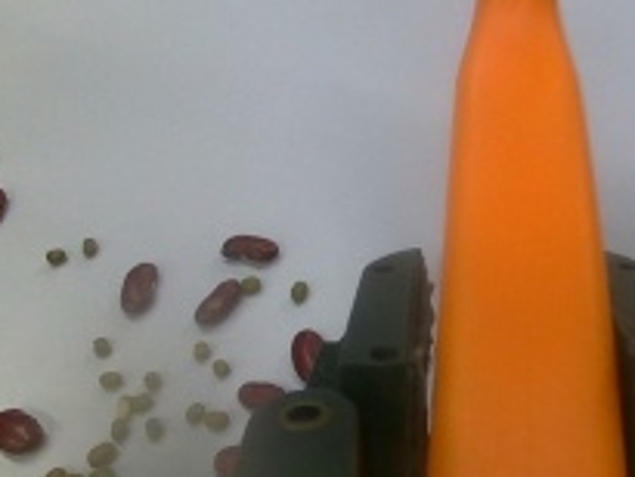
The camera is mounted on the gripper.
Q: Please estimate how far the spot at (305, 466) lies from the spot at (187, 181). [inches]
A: 6.6
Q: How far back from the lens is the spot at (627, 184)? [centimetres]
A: 18.2
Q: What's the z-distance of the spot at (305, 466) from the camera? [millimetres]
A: 62
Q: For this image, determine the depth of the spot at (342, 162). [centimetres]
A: 21.1
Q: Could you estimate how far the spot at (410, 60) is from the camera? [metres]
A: 0.238
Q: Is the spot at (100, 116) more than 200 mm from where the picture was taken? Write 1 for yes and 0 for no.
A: 1
